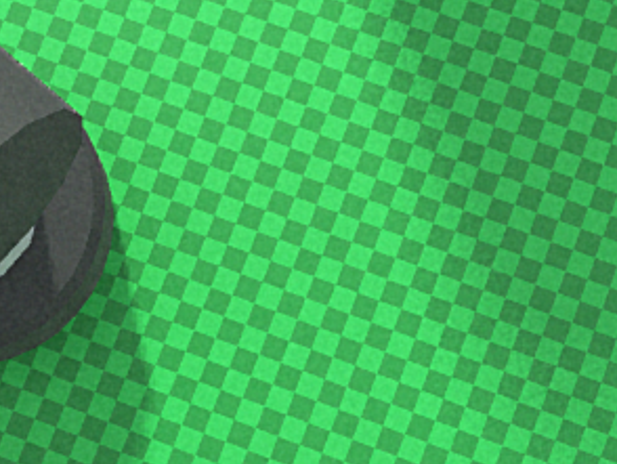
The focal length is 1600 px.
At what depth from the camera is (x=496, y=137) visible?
0.66m

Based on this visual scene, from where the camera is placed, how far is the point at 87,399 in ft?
2.11

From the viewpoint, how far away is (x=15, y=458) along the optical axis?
637mm

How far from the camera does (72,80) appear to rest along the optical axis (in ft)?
2.20

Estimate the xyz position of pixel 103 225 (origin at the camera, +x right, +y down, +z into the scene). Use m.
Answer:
(-0.080, -0.003, 0.627)

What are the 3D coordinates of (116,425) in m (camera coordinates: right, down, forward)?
(-0.077, 0.077, 0.640)

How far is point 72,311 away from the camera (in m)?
0.64

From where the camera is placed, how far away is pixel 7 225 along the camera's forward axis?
527 millimetres

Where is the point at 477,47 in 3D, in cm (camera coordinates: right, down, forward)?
(7.0, -7.6, 67.2)

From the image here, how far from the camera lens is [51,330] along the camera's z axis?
633mm

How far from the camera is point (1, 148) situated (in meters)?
0.47

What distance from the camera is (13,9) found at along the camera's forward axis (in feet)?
2.22
